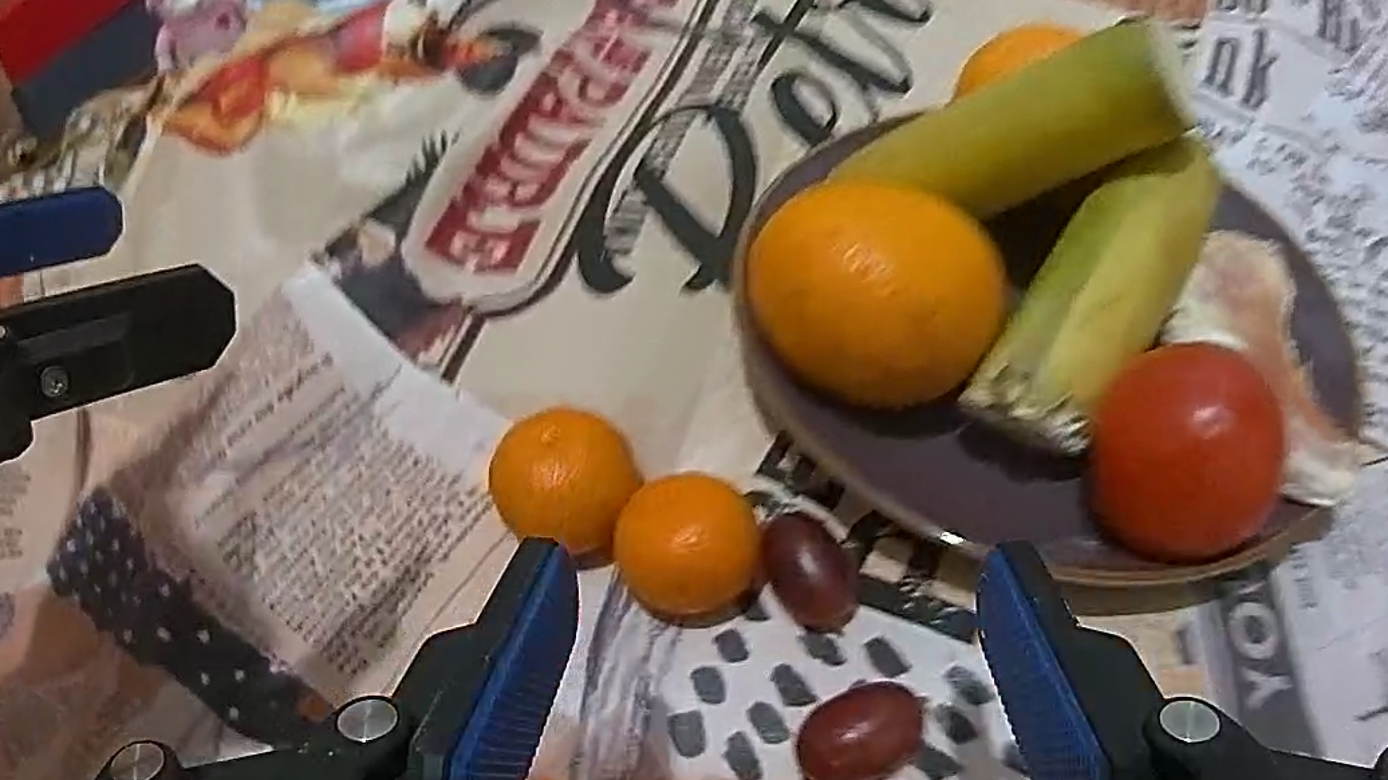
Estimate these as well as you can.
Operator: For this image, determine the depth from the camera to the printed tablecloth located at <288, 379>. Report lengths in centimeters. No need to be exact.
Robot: 22
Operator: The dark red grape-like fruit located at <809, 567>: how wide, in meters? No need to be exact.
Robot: 0.02
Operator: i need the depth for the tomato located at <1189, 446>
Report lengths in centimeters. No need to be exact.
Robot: 16
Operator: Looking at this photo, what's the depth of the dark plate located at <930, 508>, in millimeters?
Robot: 182
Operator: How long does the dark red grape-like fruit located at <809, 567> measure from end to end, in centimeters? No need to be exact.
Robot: 3
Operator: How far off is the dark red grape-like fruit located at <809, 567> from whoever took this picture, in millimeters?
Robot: 183
